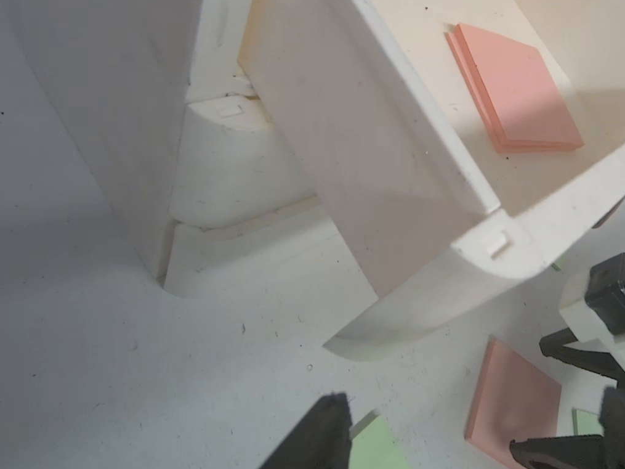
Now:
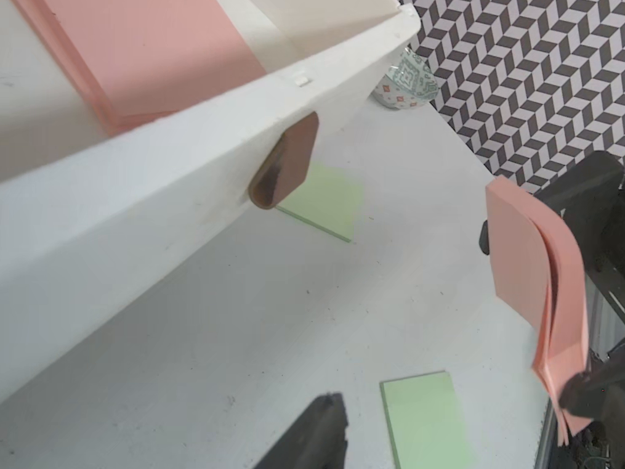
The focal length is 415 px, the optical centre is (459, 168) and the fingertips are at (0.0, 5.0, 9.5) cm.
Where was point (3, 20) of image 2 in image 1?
[450, 67]
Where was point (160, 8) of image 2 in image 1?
[520, 65]
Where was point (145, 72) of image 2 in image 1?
[516, 110]
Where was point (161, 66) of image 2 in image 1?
[523, 108]
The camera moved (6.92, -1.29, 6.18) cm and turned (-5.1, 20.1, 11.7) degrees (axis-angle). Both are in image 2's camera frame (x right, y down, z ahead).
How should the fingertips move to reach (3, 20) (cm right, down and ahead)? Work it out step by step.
Same point in image 1: (450, 67)
Lens distortion: small
Corrected for the turn = (450, 67) rotated by (5.1, -20.1, -11.7) degrees = (268, 37)
Shift in x = 268 - 3 = 265 px
Pixels from centre = 268 - 459 = -191 px
Depth = (focal length * move right - pixels from centre * move ahead) / shift = (415 * 6.92 - (-191) * 6.18) / 265 = (2871.8 - (-1180.38)) / 265 = 4052.18 / 265 = 15.3 cm
Right of the camera ~ -16.9 cm
Down from the camera ~ -5.2 cm
Offset = (right, down, depth) - fingertips = (-16.9, -5.2, 15.3) - (0.0, 5.0, 9.5) = (-16.9, -10.2, 5.8) cm
If I closed now, would that point be between the fingertips? no
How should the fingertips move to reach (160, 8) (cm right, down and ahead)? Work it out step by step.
Same point in image 1: (520, 65)
Lens distortion: small
Corrected for the turn = (520, 65) rotated by (5.1, -20.1, -11.7) degrees = (346, 27)
Shift in x = 346 - 160 = 186 px
Pixels from centre = 346 - 459 = -113 px
Depth = (focal length * move right - pixels from centre * move ahead) / shift = (415 * 6.92 - (-113) * 6.18) / 186 = (2871.8 - (-698.34)) / 186 = 3570.14 / 186 = 19.2 cm
Right of the camera ~ -14.0 cm
Down from the camera ~ -7.0 cm
Offset = (right, down, depth) - fingertips = (-14.0, -7.0, 19.2) - (0.0, 5.0, 9.5) = (-14.0, -12.0, 9.7) cm
If I closed now, would that point be between the fingertips? no
